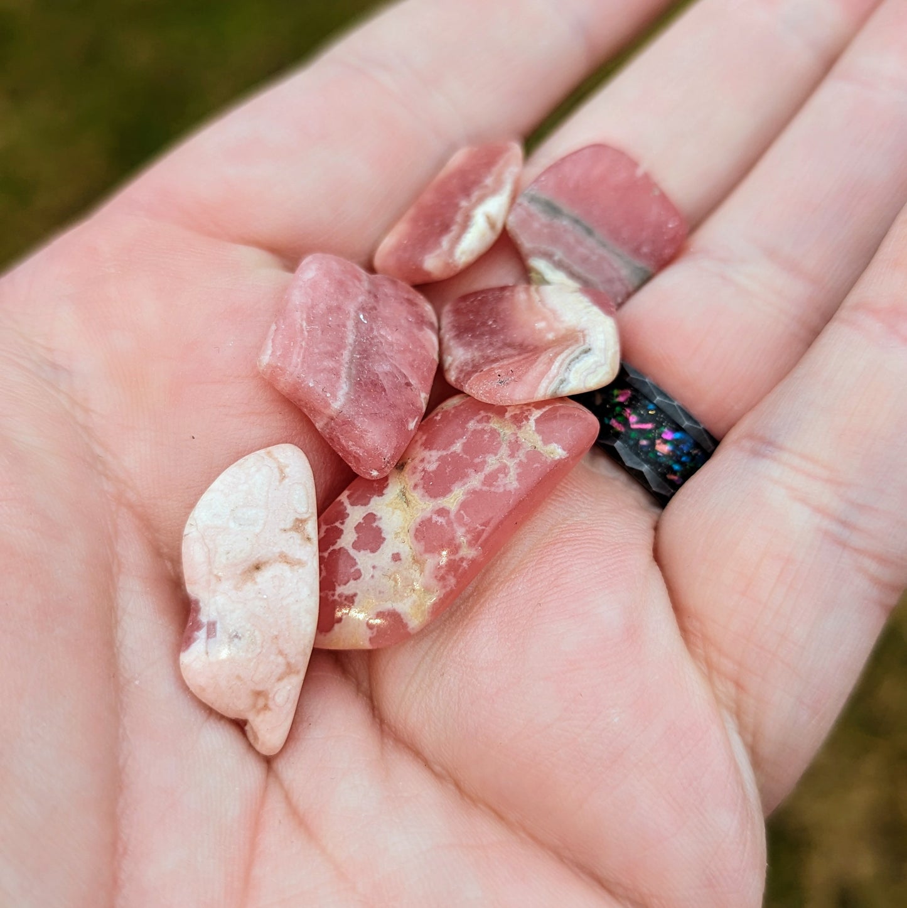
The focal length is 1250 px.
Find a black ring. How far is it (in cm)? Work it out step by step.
Pixel: (648, 432)
Opposite edges: (604, 387), (691, 474)
Apparent size = sqrt((691 - 604)**2 + (474 - 387)**2) = 123 px
Real size ~ 1.3 cm
Depth = focal length * real size / apparent size = 1250 * 1.3 / 123 = 13.2 cm
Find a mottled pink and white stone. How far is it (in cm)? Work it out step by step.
Pixel: (253, 592)
Opposite edges: (250, 742), (262, 450)
Apparent size = sqrt((262 - 250)**2 + (742 - 450)**2) = 292 px
Real size ~ 2.7 cm
Depth = focal length * real size / apparent size = 1250 * 2.7 / 292 = 11.6 cm
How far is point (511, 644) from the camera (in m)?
0.116
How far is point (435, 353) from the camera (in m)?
0.129
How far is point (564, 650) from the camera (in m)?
0.114
